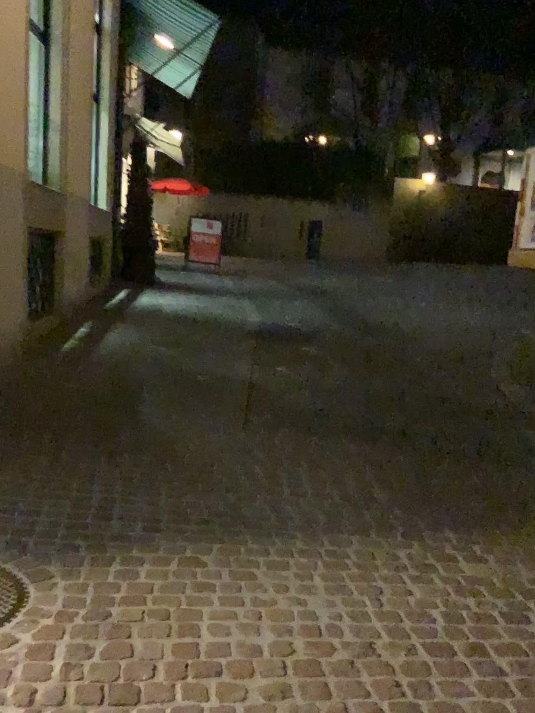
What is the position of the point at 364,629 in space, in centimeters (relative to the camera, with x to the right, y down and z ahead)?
(31, 88, 281)

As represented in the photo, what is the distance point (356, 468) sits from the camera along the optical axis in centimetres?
449

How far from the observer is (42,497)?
3.83 meters

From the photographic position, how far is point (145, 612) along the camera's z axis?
2849 mm

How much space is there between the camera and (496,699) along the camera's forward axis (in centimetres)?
244

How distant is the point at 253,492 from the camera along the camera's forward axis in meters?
4.03

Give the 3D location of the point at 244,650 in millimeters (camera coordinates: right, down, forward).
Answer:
(-69, 895, 2642)

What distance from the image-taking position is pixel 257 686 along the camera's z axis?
2441mm

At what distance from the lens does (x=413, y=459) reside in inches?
186

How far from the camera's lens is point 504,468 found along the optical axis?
4.67 metres

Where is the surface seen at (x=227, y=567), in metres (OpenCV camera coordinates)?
(-0.15, 0.78, 3.23)

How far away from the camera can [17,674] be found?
7.97 feet
